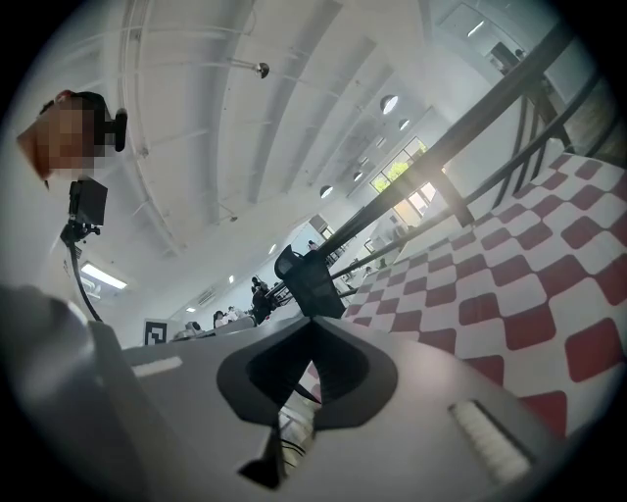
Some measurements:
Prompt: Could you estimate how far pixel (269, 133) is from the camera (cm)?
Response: ~298.2 cm

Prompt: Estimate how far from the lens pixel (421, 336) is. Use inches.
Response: ~10.5 in

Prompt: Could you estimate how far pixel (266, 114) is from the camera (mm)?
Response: ~2475 mm

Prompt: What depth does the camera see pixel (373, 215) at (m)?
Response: ~0.691 m

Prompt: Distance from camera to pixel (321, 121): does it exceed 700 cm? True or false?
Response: False

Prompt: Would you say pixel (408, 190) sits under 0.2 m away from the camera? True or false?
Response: False

